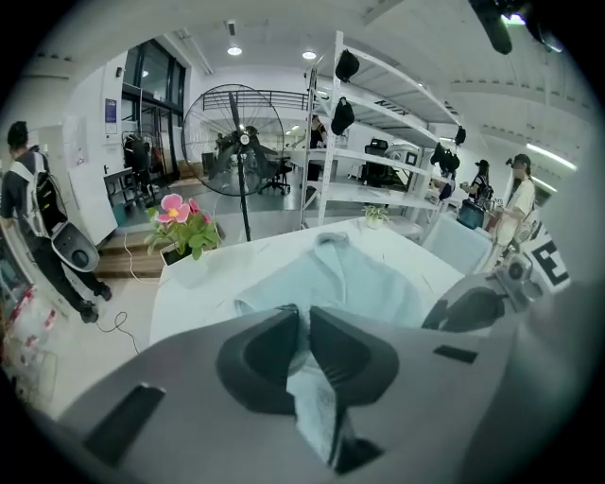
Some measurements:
Query: Depth reading at the spot at pixel (284, 265)? Use centimetres.
Result: Around 30.4 cm.
Query: What is the direct line distance between the towel @ (351, 284) and the spot at pixel (348, 154)? Use centimetres.
Result: Around 108.8 cm.
